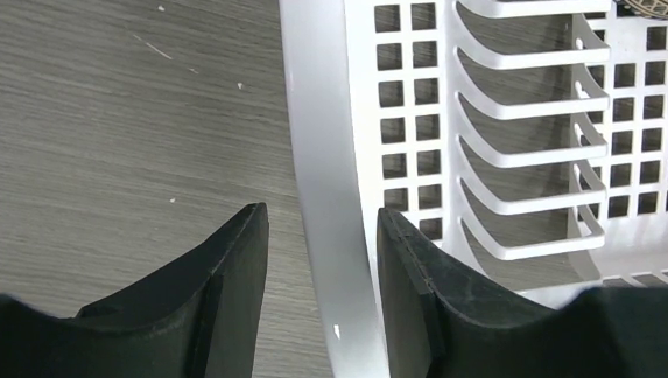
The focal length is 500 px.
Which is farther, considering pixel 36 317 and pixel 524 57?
pixel 524 57

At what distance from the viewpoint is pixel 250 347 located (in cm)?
11.6

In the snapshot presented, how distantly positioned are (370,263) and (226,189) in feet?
0.481

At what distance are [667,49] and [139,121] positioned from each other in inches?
11.95

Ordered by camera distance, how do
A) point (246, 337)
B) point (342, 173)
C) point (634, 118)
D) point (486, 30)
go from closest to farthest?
point (246, 337) < point (342, 173) < point (486, 30) < point (634, 118)

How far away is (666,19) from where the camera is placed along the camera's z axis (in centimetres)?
27.6

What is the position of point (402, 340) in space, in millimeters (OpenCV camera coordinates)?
(13, 28, 96)

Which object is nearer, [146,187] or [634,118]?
[146,187]

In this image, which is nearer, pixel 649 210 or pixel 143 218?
pixel 143 218

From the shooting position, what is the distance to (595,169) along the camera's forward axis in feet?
0.993

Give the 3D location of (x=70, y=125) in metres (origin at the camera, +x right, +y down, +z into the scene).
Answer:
(-0.138, -0.033, 0.259)

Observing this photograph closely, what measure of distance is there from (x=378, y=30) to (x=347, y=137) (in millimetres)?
148

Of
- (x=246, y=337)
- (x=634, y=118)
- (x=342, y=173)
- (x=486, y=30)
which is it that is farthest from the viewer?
(x=634, y=118)

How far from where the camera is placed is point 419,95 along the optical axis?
0.277 metres

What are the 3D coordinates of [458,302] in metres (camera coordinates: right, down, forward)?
(0.019, 0.017, 0.079)

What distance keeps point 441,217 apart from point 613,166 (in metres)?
0.113

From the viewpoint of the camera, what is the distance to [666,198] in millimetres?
315

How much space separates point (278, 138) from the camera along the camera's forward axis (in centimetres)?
27.8

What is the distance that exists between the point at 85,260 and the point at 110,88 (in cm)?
9.6

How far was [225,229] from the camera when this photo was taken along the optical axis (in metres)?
0.121

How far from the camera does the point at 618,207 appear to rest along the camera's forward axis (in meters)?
0.312

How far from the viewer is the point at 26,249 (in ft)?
0.888
